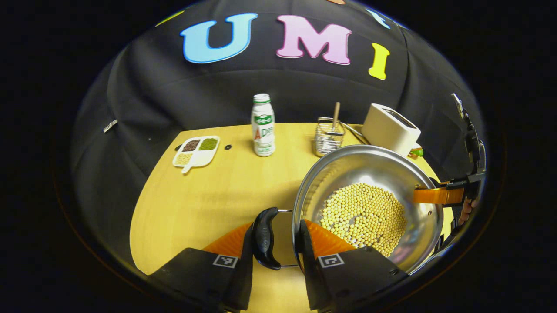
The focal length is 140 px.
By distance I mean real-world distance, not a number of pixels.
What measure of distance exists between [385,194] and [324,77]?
608mm

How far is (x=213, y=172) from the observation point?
1.206 ft

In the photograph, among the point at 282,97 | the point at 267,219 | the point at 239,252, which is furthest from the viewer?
the point at 282,97

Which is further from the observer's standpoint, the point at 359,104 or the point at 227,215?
the point at 359,104

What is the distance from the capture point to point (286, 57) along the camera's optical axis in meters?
0.439

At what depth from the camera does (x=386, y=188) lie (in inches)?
8.34

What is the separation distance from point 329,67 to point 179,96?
0.695 metres

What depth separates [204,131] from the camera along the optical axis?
1.796 ft

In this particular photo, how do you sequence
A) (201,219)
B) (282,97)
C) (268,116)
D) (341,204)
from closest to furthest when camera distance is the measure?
(341,204)
(201,219)
(268,116)
(282,97)

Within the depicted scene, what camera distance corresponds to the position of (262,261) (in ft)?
0.285

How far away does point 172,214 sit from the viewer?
0.249 meters

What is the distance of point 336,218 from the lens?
185mm

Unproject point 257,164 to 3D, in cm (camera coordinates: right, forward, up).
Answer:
(-5.8, 39.7, -1.8)

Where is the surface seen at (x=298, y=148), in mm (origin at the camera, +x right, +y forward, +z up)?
(67, 452, 41)

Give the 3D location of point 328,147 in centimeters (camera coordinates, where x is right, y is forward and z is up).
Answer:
(14.9, 39.2, 4.0)

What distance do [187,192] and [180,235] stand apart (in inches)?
5.46

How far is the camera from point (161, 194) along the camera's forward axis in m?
0.286

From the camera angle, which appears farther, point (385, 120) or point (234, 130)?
point (234, 130)

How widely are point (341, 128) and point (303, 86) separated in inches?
11.15

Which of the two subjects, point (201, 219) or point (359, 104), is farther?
point (359, 104)

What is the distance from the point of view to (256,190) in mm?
328

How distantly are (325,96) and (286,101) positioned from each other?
8.14 inches

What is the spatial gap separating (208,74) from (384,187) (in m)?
0.716
